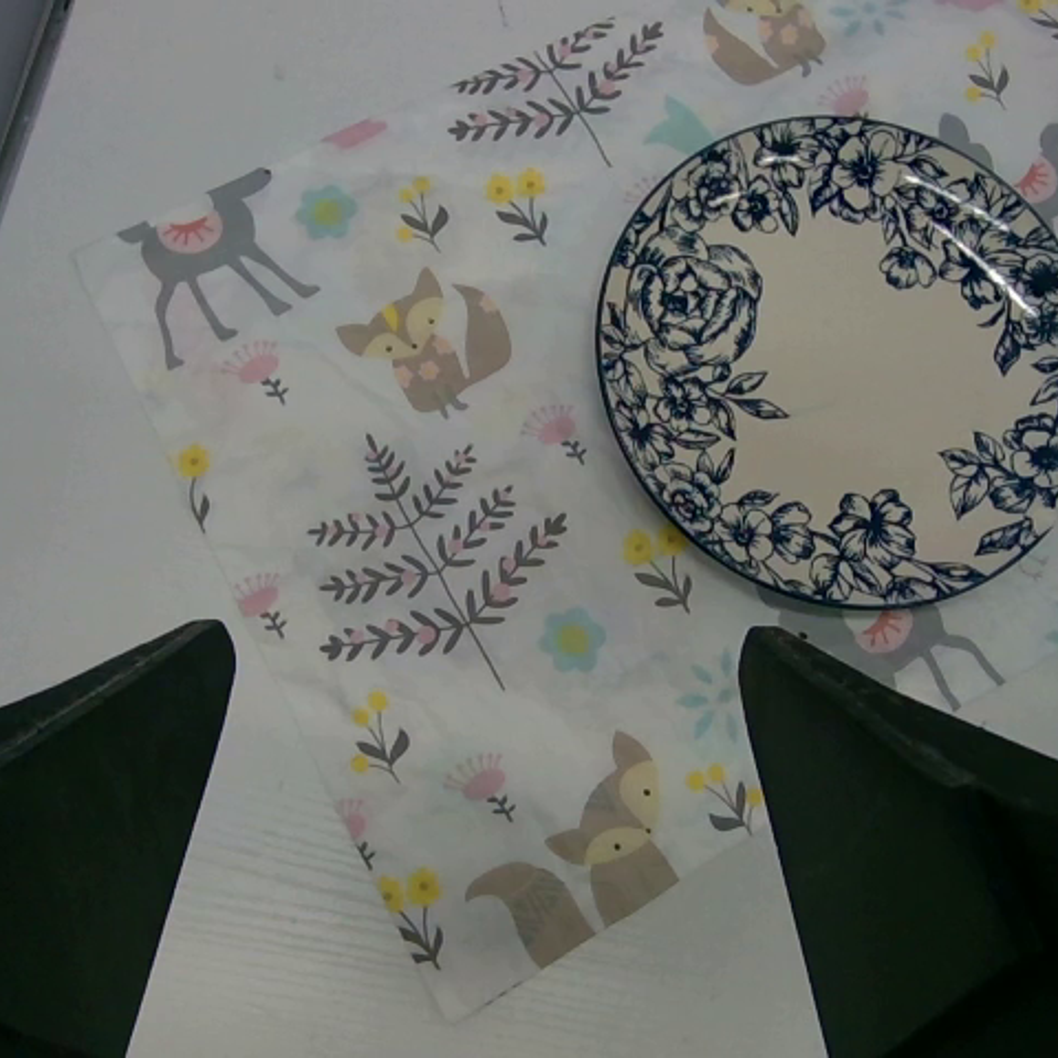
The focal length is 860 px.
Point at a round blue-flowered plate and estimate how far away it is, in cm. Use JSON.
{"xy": [847, 342], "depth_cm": 37.3}
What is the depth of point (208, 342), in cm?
36.3
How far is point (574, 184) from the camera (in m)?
0.383
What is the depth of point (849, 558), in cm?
35.3
